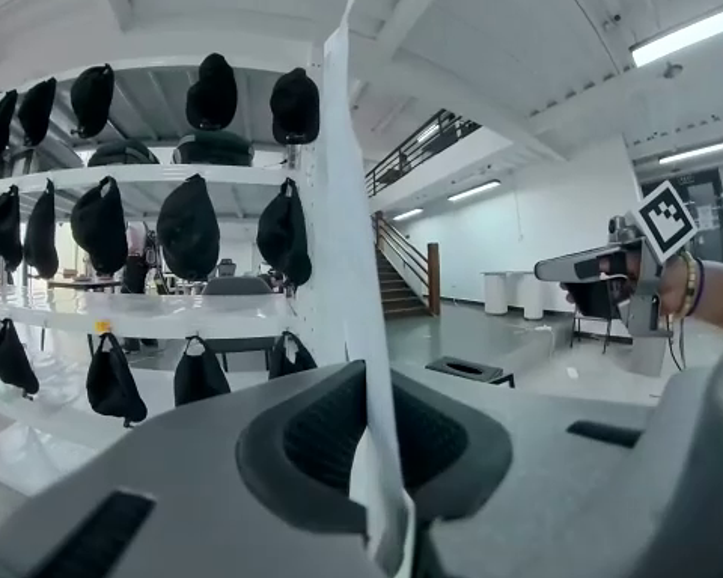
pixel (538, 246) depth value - 309.8cm.
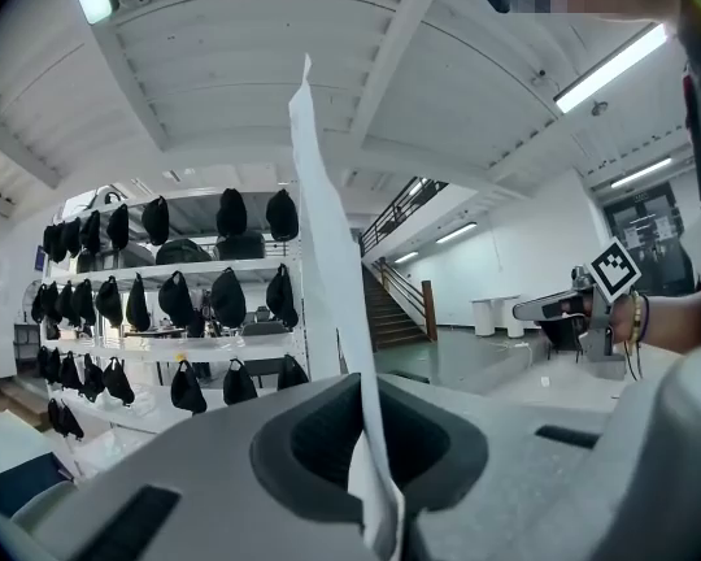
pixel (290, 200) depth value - 88.9cm.
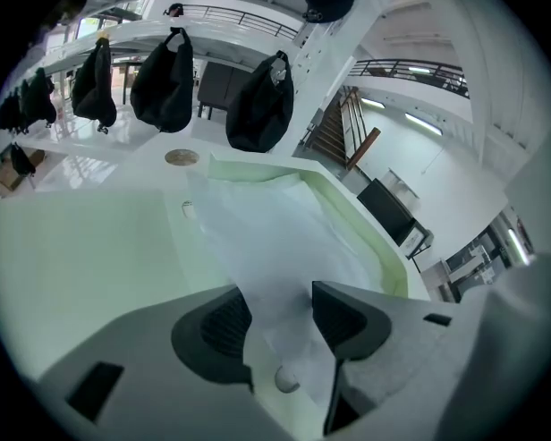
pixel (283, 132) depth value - 30.8cm.
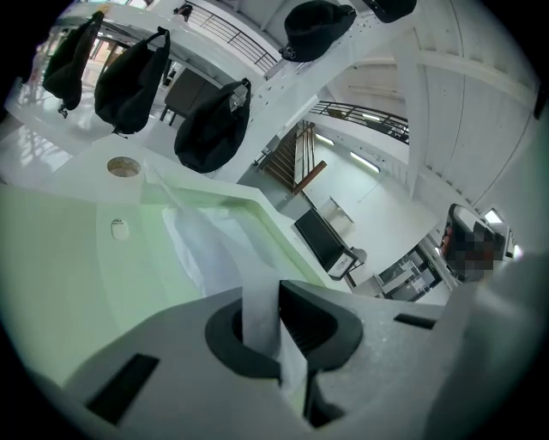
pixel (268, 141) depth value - 75.6cm.
